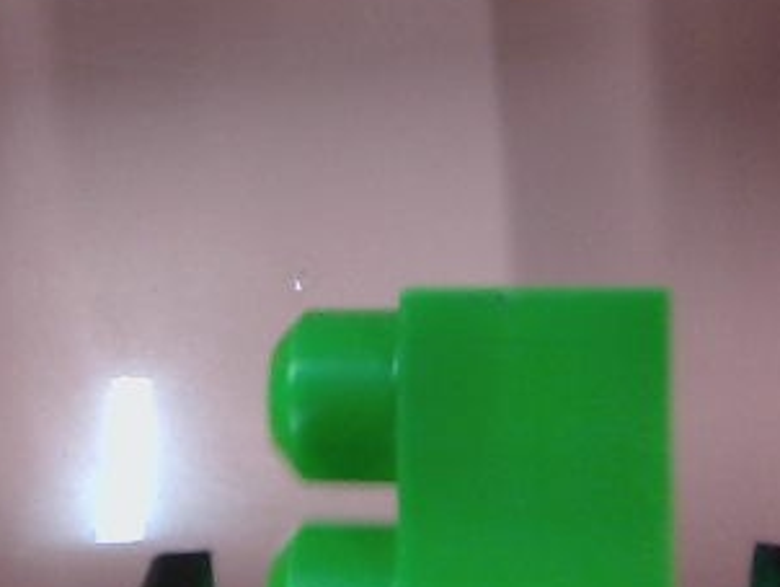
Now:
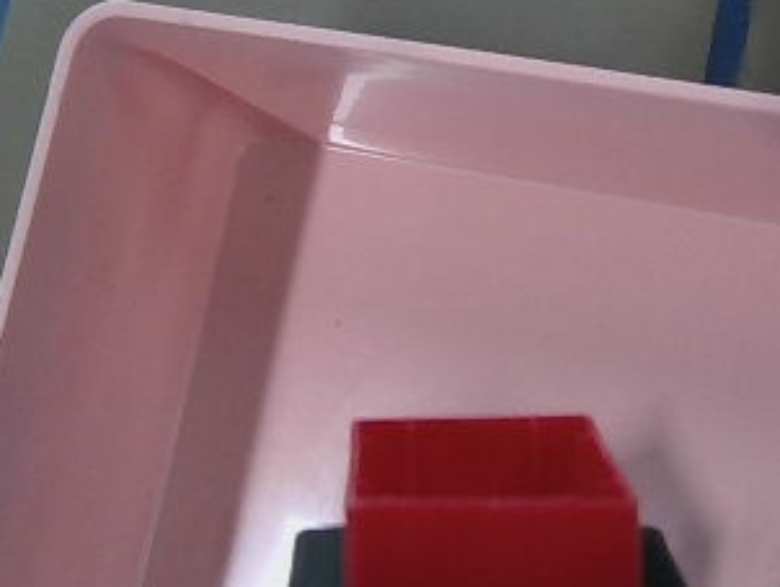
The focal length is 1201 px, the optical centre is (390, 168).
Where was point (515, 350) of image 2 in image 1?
[132, 80]
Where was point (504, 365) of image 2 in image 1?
[126, 97]
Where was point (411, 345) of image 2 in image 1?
[35, 102]
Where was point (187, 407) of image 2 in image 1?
out of view
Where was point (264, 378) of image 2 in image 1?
out of view
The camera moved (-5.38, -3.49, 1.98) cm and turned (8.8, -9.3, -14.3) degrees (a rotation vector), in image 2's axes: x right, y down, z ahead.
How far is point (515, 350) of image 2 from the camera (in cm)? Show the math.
In image 1: (132, 80)
Lens distortion: small
With the camera's turn undone = (132, 80) rotated by (-8.8, 9.3, 14.3) degrees = (336, 227)
Parallax in x = 336 − 515 = -179 px
Pixels from centre = 336 − 390 = -54 px
Depth = (focal length × move right − pixels from centre × move ahead) ÷ parallax = (1201 × (-5.38) − (-54) × 1.98) ÷ (-179) = (-6461.38 − (-106.92)) ÷ (-179) = -6354.46 ÷ (-179) = 35.5 cm
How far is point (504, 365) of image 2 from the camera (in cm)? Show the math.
In image 1: (126, 97)
Lens distortion: small
With the camera's turn undone = (126, 97) rotated by (-8.8, 9.3, 14.3) degrees = (326, 242)
Parallax in x = 326 − 504 = -178 px
Pixels from centre = 326 − 390 = -64 px
Depth = (focal length × move right − pixels from centre × move ahead) ÷ parallax = (1201 × (-5.38) − (-64) × 1.98) ÷ (-178) = (-6461.38 − (-126.72)) ÷ (-178) = -6334.66 ÷ (-178) = 35.6 cm
